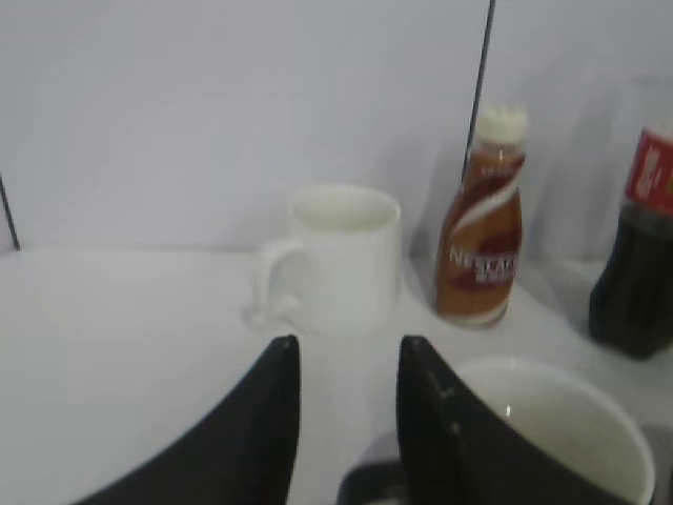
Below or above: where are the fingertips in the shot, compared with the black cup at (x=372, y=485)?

above

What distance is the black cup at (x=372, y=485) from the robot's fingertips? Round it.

4 inches

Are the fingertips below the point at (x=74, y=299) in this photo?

yes

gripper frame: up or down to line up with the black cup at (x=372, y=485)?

down

